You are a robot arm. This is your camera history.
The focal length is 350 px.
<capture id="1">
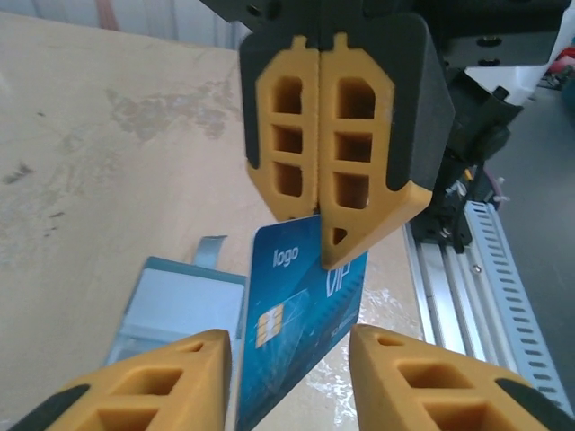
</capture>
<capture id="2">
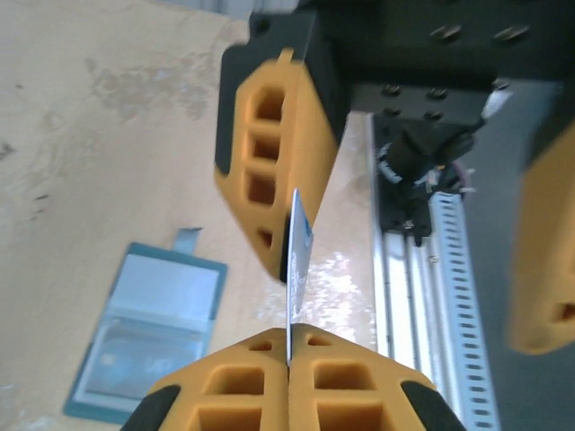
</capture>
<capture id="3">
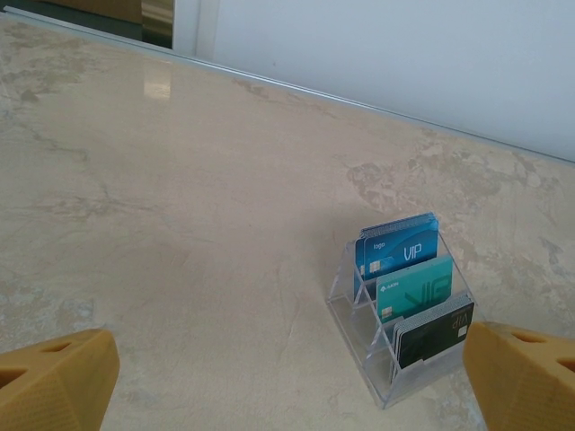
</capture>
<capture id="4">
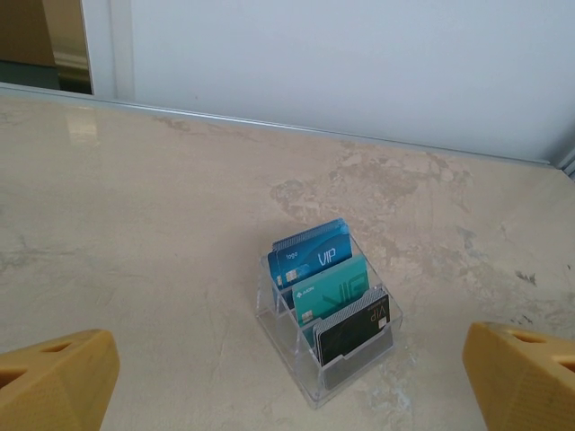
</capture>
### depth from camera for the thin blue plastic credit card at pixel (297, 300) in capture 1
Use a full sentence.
The thin blue plastic credit card at pixel (297, 300) in capture 1 sits 9.8 centimeters from the camera.

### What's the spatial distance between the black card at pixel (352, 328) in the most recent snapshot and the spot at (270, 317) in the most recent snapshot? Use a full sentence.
The direct distance between the black card at pixel (352, 328) in the most recent snapshot and the spot at (270, 317) in the most recent snapshot works out to 7.9 centimeters.

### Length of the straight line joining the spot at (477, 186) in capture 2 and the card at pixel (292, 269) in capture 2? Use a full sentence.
The Euclidean distance from the spot at (477, 186) in capture 2 to the card at pixel (292, 269) in capture 2 measures 49.7 centimeters.

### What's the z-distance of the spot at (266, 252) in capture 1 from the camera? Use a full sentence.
The camera is separated from the spot at (266, 252) in capture 1 by 8.0 centimeters.

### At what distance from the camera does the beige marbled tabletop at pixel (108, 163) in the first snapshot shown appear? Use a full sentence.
The camera's distance to the beige marbled tabletop at pixel (108, 163) in the first snapshot shown comes out to 40.3 centimeters.

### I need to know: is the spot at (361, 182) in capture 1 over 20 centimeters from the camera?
No.

